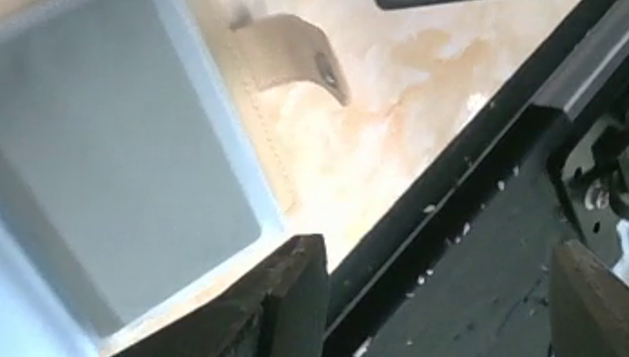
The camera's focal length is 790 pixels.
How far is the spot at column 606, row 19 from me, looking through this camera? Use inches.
13.7
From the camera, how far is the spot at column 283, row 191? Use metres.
0.261
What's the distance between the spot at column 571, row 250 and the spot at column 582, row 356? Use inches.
1.2
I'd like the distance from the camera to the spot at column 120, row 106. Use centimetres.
20.3
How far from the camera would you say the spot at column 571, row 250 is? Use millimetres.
132
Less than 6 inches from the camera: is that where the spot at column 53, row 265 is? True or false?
false
